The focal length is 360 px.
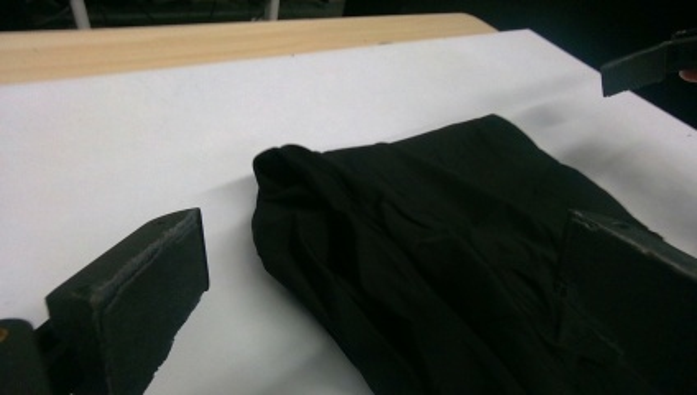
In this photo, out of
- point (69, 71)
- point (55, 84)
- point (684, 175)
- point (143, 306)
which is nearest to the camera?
point (143, 306)

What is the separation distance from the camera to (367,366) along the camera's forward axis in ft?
0.419

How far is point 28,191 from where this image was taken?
15.3 centimetres

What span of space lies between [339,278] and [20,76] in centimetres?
24.7

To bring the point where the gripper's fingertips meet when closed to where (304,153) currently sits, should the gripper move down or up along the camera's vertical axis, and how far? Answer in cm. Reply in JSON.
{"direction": "up", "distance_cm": 2.7}

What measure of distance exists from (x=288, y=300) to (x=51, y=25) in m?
1.681

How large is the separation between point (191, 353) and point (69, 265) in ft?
0.197

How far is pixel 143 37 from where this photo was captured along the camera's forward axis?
0.289 metres

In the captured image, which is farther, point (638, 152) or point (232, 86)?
point (638, 152)

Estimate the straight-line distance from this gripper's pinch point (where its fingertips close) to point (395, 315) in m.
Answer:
0.040

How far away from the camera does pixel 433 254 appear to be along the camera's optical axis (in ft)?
0.464

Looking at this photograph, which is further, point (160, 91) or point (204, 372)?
point (160, 91)

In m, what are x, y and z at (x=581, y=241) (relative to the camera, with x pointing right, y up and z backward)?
(0.052, -0.010, -0.080)

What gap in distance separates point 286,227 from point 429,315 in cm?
6.6

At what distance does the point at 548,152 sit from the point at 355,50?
18.6 cm

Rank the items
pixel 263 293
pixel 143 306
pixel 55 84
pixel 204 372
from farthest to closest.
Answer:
pixel 55 84 → pixel 263 293 → pixel 204 372 → pixel 143 306

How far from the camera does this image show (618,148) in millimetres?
319

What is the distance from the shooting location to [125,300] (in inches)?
2.28

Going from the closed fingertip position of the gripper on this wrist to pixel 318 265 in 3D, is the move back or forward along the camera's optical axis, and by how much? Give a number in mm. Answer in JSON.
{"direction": "forward", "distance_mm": 22}

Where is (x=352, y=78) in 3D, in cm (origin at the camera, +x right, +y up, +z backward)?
(0.3, 9.6, -28.7)

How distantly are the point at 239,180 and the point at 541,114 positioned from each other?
0.929 feet

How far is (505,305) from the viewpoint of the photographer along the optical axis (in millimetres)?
129

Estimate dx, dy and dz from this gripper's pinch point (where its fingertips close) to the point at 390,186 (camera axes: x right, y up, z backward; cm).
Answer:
(1.3, 1.3, -8.0)

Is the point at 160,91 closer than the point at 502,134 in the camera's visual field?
Yes

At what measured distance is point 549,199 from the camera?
0.229 meters

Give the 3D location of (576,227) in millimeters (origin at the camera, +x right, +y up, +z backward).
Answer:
(52, -7, -81)

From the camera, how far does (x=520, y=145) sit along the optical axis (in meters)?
0.261
